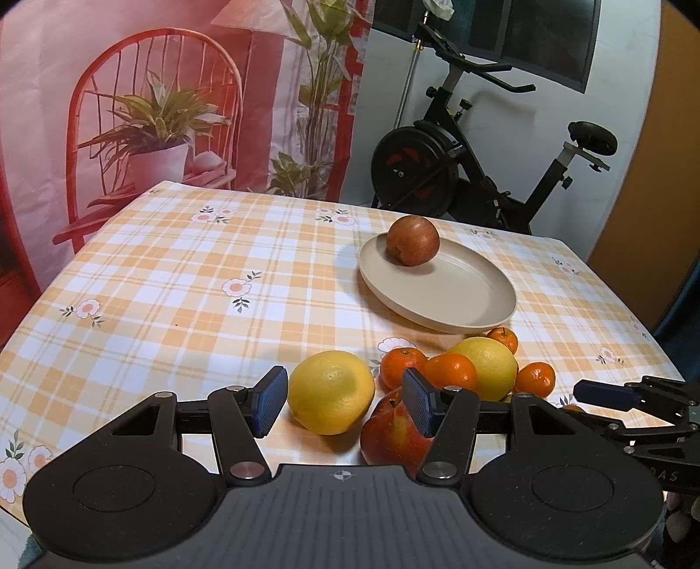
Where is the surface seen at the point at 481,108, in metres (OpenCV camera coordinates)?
(0.679, -0.921, 1.307)

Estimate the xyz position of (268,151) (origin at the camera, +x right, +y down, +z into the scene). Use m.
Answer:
(-0.199, -0.386, 0.798)

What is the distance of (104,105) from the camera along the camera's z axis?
375mm

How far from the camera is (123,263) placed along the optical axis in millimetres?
330

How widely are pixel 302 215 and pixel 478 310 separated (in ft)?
0.963

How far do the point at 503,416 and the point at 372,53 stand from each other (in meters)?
1.674

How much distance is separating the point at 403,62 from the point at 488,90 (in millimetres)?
474

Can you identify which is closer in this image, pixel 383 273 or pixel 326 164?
pixel 383 273

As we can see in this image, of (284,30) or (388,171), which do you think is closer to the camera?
(284,30)

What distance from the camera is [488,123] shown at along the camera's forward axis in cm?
131.9

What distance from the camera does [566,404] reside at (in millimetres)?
263

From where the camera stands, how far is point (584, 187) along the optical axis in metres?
1.107

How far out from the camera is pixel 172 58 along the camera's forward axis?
0.430 m

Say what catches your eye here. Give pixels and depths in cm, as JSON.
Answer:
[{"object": "beige plate", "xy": [438, 285], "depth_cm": 38.8}, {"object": "reddish-brown apple", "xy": [412, 240], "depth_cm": 38.0}, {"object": "checked tablecloth", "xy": [175, 280], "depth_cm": 32.3}, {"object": "yellow lemon", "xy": [331, 392], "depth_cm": 19.5}, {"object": "red apple", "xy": [394, 431], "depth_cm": 17.5}]

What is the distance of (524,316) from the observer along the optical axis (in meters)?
0.372

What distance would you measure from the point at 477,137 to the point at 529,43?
25.01 inches

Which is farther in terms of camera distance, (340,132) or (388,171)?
(388,171)

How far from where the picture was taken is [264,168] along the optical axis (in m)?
0.820
